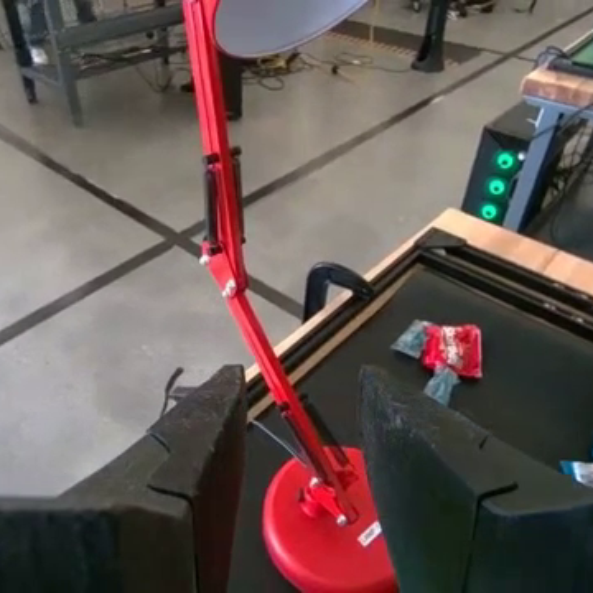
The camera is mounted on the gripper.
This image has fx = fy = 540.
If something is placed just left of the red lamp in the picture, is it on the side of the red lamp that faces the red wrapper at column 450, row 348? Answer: No.
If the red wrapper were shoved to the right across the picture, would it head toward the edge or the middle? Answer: The edge.
